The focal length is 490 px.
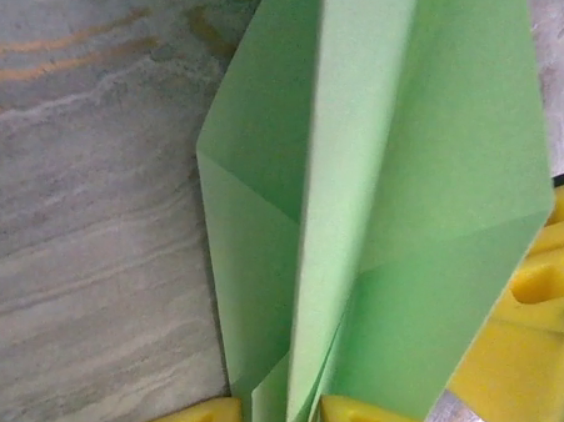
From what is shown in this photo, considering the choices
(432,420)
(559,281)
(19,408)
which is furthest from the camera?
(432,420)

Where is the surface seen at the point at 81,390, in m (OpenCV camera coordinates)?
(-0.029, 0.026, 0.070)

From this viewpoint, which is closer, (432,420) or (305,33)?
(305,33)

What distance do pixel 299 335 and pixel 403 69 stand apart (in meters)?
0.041

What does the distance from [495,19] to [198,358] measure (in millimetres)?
70

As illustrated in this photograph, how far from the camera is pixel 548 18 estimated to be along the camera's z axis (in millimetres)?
156

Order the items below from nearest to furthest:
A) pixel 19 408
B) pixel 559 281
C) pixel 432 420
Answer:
1. pixel 19 408
2. pixel 559 281
3. pixel 432 420

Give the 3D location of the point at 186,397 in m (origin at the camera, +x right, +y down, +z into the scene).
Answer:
(-0.017, 0.033, 0.085)

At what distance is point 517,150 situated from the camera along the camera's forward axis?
0.069m

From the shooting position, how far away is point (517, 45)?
0.067 meters

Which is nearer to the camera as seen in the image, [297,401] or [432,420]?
[297,401]

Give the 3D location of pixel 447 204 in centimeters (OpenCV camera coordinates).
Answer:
(2.4, -0.1, 7.3)

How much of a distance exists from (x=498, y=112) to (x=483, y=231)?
1.7 cm

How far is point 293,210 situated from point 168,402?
0.040m

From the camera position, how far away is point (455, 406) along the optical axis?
17.6 cm

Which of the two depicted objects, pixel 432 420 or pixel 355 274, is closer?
pixel 355 274

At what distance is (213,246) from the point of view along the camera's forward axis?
0.259 ft

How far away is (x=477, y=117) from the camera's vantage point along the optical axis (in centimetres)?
7.0

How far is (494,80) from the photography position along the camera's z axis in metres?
0.069

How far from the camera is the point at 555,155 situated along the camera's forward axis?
0.621ft

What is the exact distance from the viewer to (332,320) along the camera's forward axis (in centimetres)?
7.7

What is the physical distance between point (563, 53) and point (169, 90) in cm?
15.5
